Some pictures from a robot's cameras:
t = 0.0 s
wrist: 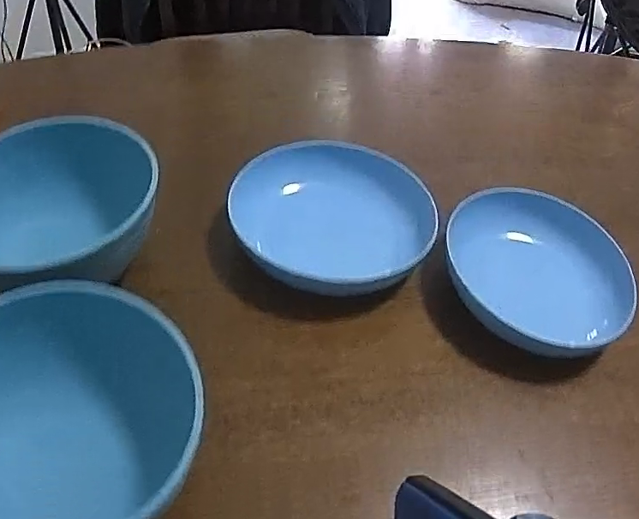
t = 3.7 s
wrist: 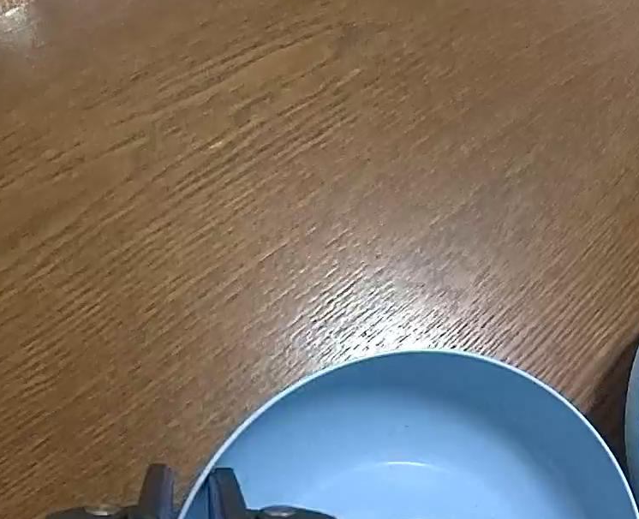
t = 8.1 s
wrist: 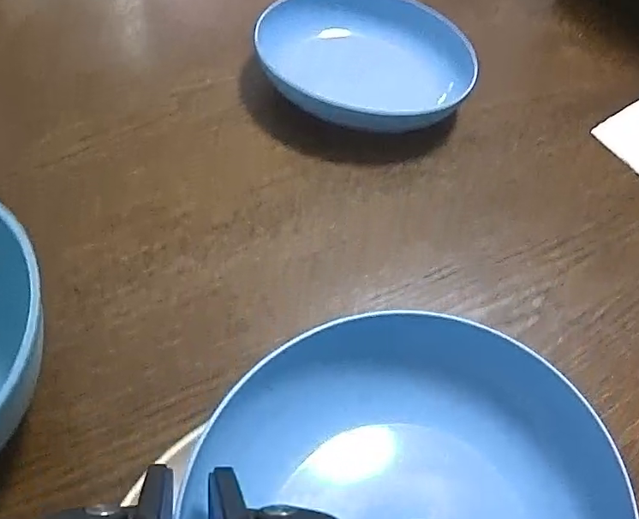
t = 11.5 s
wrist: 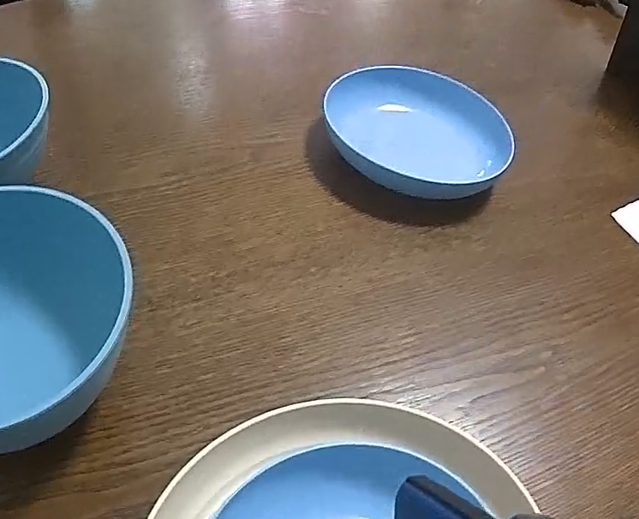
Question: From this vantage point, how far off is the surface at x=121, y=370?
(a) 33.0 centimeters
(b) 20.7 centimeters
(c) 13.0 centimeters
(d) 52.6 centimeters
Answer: (a)

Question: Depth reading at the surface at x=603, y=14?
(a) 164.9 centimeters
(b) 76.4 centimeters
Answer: (b)

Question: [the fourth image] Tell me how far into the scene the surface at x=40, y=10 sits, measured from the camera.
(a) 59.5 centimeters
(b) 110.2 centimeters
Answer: (a)

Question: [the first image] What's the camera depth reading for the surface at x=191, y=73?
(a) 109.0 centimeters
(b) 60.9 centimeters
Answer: (b)

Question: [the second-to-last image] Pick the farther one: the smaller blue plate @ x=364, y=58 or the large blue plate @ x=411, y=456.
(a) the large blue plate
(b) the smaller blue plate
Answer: (b)

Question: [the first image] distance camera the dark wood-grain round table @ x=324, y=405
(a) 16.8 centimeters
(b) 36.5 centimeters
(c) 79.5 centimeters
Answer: (b)

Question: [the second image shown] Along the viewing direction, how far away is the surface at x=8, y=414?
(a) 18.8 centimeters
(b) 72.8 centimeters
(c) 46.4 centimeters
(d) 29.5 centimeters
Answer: (a)

